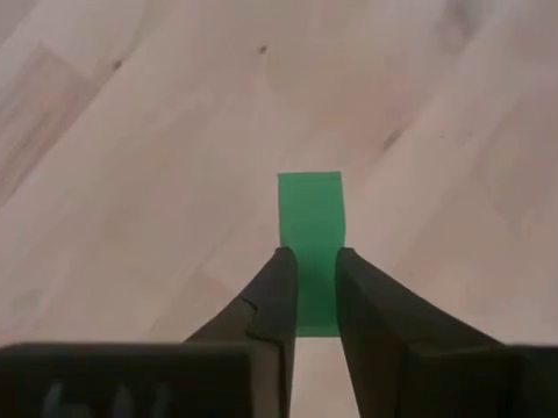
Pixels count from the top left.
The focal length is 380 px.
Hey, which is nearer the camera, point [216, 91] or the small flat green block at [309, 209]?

The small flat green block at [309, 209].

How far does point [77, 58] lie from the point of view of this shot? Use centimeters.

~18.2 centimeters.

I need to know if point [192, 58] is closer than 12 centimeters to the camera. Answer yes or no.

No.

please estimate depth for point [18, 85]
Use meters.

~0.176 meters.

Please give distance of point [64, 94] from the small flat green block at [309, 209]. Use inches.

~5.7 inches.

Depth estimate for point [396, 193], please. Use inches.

~8.8 inches.

